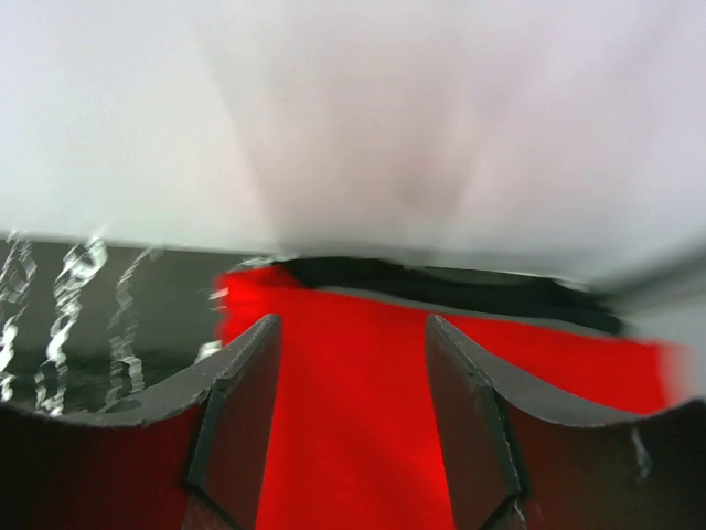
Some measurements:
* **the spot at pixel x=409, y=345 or the spot at pixel x=384, y=31 farther away:** The spot at pixel x=409, y=345.
* **the spot at pixel x=623, y=286 range from camera:** 0.338 m.
* **the spot at pixel x=384, y=31 distance from the spot at pixel x=409, y=345:** 0.175 m.
* **the spot at pixel x=432, y=300 distance from lens:** 0.305 m.
* **closer to viewer the spot at pixel x=67, y=472 vs the spot at pixel x=361, y=379:** The spot at pixel x=67, y=472.
* **the spot at pixel x=558, y=29 depth estimate:** 0.124 m.
